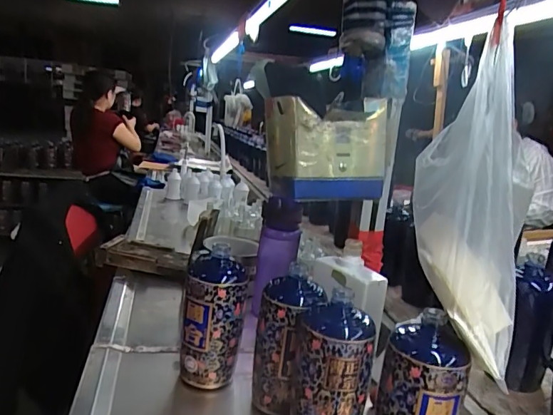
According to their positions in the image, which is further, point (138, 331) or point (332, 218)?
point (332, 218)

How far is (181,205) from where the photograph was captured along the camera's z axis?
1725 millimetres

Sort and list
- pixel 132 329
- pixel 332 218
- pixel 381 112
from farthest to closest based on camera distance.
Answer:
pixel 332 218
pixel 132 329
pixel 381 112

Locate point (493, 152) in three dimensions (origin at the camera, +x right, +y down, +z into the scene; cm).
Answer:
(21.2, -5.3, 45.1)

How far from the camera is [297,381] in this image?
49.9 centimetres

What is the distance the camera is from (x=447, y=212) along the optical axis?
19.07 inches

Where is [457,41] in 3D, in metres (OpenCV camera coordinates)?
(0.772, -0.708, 1.965)

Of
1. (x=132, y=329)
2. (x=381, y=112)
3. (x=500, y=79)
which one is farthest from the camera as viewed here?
(x=132, y=329)

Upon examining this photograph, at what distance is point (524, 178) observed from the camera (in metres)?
0.477

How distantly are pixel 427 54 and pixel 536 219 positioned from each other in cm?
85.4

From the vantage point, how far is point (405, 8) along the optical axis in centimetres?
64.1

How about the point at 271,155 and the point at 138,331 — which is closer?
the point at 271,155

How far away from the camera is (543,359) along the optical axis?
2.189 feet

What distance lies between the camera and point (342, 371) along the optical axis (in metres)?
0.474

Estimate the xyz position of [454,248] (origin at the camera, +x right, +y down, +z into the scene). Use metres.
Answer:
(0.173, 0.040, 0.450)

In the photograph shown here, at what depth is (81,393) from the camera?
2.267ft

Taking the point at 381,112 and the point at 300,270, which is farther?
the point at 381,112

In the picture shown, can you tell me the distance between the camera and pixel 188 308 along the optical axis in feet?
1.981

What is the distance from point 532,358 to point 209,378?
0.460 m

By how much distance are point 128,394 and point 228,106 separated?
181.9cm

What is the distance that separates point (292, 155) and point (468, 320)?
0.947 feet

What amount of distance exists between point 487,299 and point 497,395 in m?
0.283

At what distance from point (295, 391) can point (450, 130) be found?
13.17 inches
